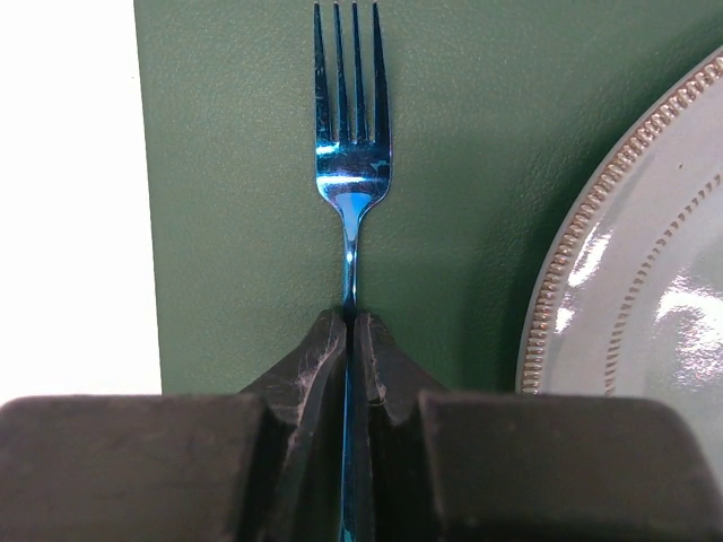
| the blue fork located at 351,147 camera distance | 5.4 inches |
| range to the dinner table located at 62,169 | 6.0 inches |
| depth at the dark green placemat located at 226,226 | 5.9 inches |
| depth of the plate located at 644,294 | 5.2 inches |
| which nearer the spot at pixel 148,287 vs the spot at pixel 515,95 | The spot at pixel 515,95 |
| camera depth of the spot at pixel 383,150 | 5.4 inches |
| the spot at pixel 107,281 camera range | 6.2 inches |
